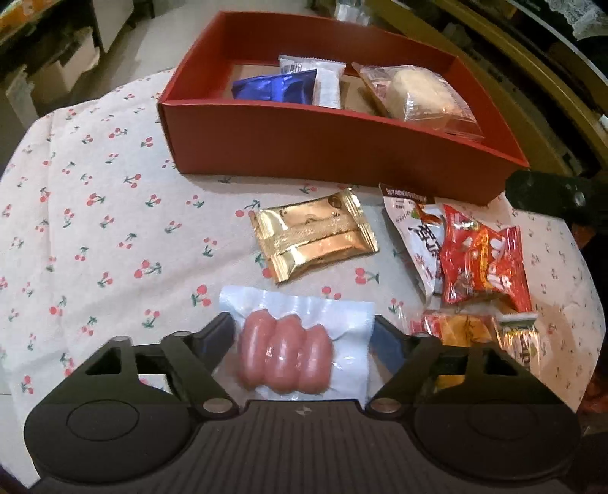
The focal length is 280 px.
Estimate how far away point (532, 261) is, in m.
0.222
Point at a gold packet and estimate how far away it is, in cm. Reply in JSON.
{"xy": [303, 235], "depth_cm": 18.2}
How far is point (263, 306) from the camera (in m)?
0.153
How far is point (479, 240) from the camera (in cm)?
18.5
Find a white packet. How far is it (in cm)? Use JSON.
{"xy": [326, 95], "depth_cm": 22.2}
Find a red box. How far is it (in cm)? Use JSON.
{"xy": [216, 134], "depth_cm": 16.1}
